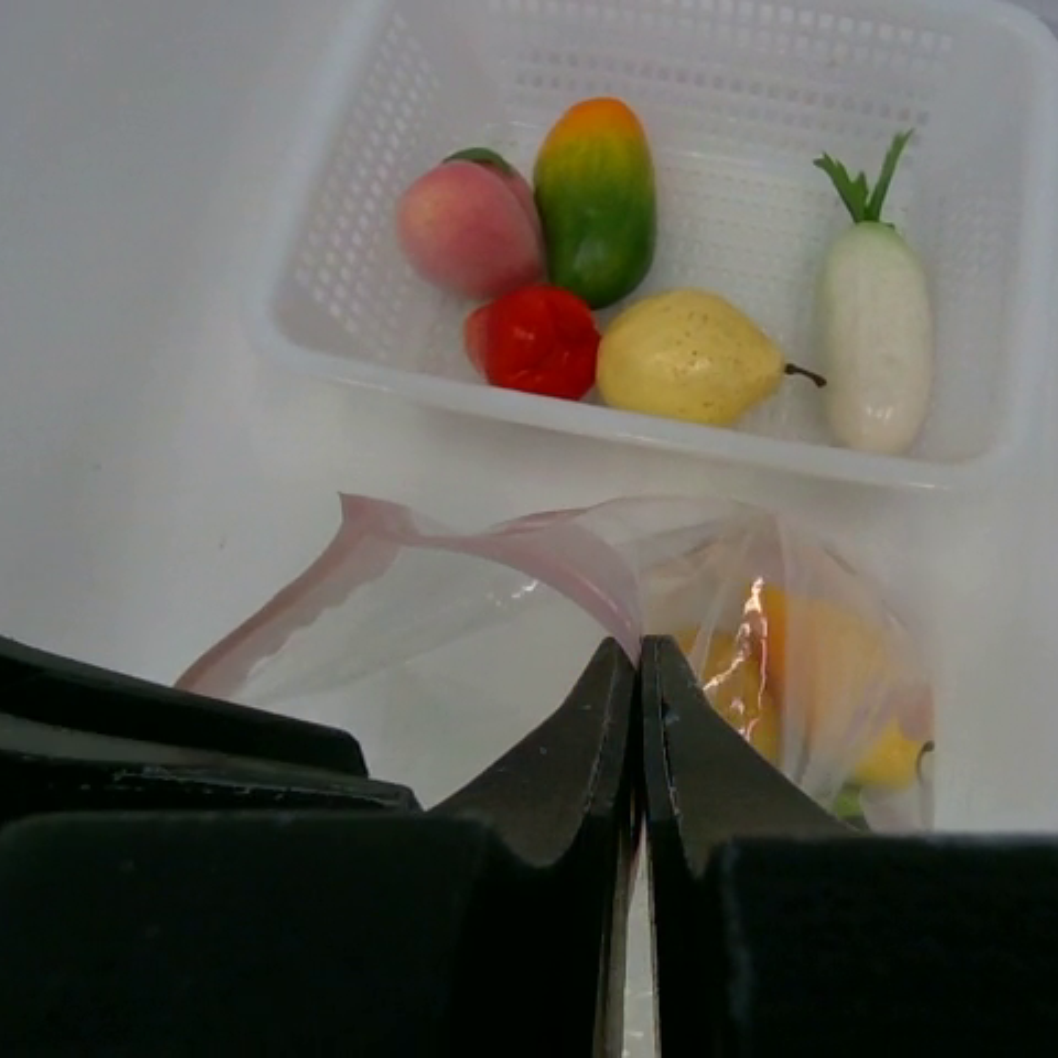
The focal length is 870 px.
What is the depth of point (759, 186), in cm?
51.0
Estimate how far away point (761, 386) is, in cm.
40.9
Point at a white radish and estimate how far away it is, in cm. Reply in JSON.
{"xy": [873, 298], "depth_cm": 42.6}
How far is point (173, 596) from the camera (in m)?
0.442
